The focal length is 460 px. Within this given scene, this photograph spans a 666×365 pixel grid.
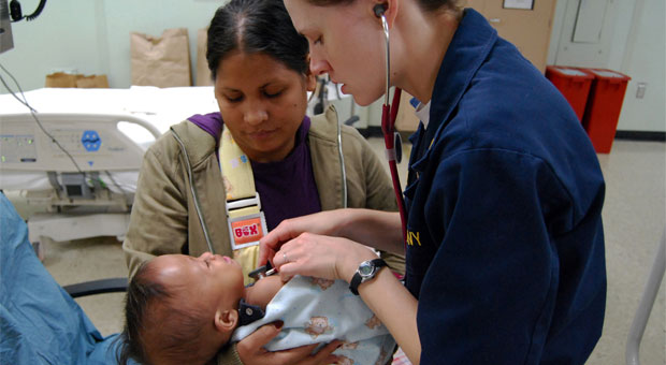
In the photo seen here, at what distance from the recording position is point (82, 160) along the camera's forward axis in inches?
101

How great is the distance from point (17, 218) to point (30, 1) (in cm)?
420

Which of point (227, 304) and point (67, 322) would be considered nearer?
point (227, 304)

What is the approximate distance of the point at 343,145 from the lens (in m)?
1.48

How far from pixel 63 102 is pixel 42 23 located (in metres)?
2.23

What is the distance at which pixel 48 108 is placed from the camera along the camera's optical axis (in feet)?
9.82

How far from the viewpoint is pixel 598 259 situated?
809 millimetres

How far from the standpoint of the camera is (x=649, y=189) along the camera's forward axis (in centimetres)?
435

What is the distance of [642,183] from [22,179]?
514 cm

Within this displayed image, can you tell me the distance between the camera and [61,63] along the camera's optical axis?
5.00 m

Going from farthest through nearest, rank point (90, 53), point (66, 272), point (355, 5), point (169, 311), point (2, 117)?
point (90, 53) → point (66, 272) → point (2, 117) → point (169, 311) → point (355, 5)

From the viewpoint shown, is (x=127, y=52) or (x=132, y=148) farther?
(x=127, y=52)

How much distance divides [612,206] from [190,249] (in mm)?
3863

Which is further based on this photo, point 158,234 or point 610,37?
point 610,37

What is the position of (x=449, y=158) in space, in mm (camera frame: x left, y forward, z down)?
(-163, 648, -34)

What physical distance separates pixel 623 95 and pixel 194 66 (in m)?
4.73

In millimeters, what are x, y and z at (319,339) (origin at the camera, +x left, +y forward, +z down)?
(34, 1159, 393)

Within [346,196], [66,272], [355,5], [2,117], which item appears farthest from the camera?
[66,272]

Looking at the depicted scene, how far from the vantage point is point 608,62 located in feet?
18.2

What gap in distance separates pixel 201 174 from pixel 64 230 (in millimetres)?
2197

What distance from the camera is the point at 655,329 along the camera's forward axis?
261cm

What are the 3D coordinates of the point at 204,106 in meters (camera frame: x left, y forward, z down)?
(0.89, 3.21, -0.52)

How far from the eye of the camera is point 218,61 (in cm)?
125
